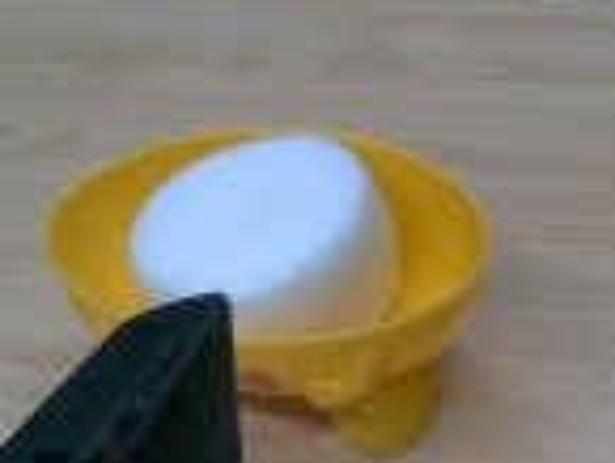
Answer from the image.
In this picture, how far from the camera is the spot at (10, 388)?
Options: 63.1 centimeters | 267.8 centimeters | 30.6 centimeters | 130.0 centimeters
30.6 centimeters
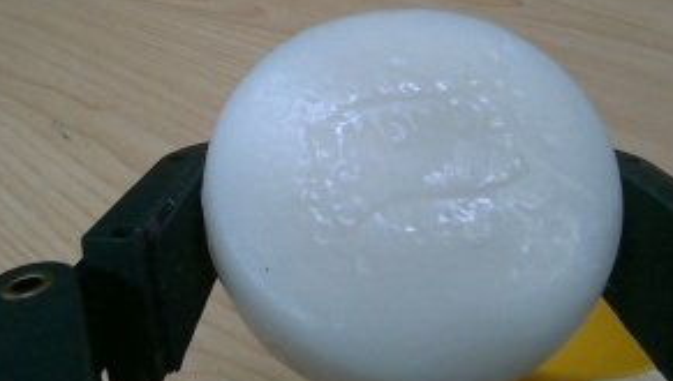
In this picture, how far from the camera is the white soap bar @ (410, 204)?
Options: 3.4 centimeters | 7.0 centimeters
7.0 centimeters
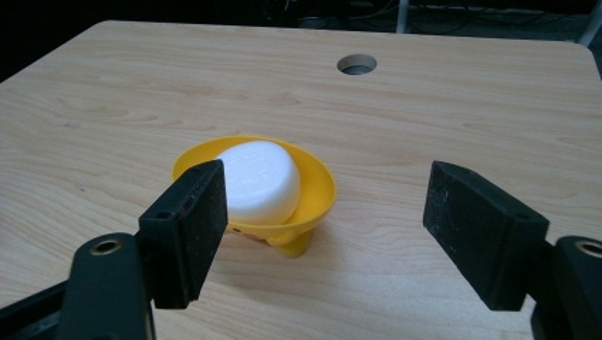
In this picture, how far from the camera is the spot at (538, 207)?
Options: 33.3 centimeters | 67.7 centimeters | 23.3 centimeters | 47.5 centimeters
23.3 centimeters
